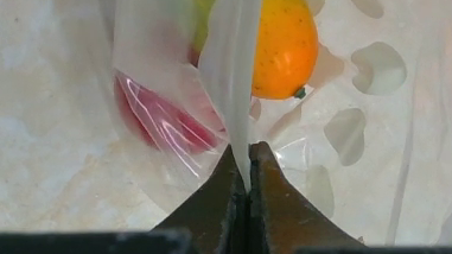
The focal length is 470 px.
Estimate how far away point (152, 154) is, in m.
0.319
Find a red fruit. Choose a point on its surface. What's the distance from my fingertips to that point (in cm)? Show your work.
Where the fingertips would meet: pixel (251, 154), depth ≈ 14.9 cm
Red fruit: pixel (166, 128), depth ≈ 31.9 cm
Forward = object depth − fingertip depth = 31.9 − 14.9 = 17.0 cm
Right of the fingertips ≈ -5.7 cm
Down from the fingertips ≈ 0.4 cm
Distance = √(forward² + right² + down²) = √(17.0² + (-5.7)² + 0.4²) = 17.9 cm
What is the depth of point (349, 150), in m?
0.365
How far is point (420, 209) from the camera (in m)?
0.388
